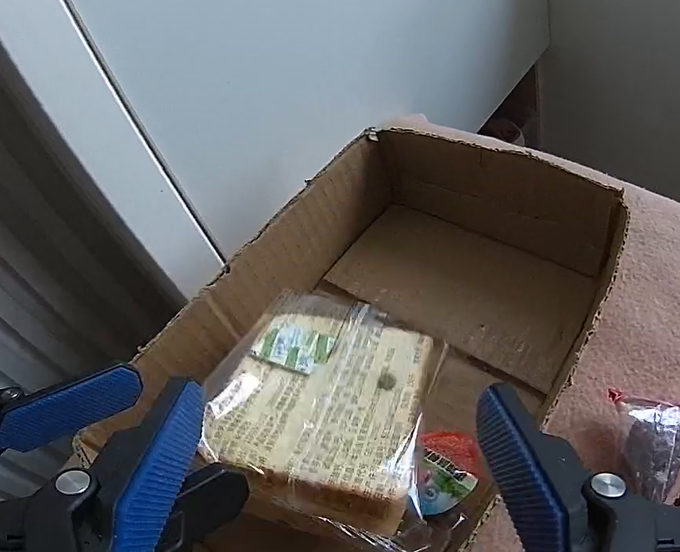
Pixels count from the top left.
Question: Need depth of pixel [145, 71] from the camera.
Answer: about 0.235m

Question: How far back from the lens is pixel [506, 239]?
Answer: about 0.280m

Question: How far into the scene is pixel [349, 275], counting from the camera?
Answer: about 0.296m

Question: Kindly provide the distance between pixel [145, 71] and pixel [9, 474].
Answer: about 0.418m

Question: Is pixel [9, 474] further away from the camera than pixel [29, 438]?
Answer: yes

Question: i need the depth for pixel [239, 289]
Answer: about 0.256m

